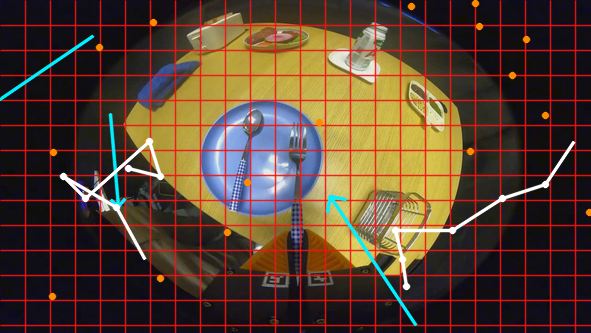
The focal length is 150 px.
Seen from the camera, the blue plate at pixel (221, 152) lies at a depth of 234 mm.
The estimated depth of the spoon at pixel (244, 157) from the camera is 227 mm.
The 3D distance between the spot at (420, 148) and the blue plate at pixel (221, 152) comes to 430 mm.
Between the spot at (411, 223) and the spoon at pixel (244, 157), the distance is 372 mm.
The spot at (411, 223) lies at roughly 251 mm from the camera.
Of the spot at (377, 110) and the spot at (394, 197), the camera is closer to the spot at (394, 197).
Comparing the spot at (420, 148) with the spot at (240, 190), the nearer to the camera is the spot at (240, 190).
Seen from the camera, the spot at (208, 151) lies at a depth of 218 mm.
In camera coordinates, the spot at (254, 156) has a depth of 242 mm.
